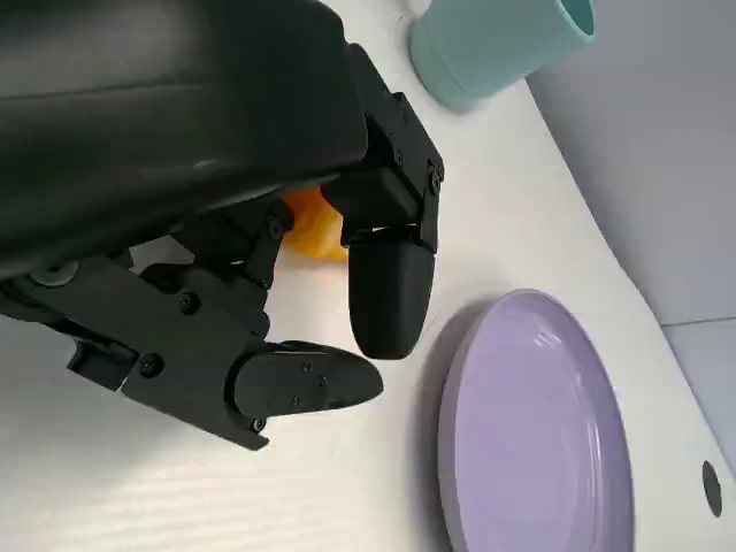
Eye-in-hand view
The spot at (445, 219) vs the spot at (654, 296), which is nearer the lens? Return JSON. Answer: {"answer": "spot at (445, 219)"}
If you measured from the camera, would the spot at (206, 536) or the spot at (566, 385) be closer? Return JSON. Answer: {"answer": "spot at (206, 536)"}
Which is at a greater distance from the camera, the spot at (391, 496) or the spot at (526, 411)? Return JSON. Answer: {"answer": "spot at (526, 411)"}
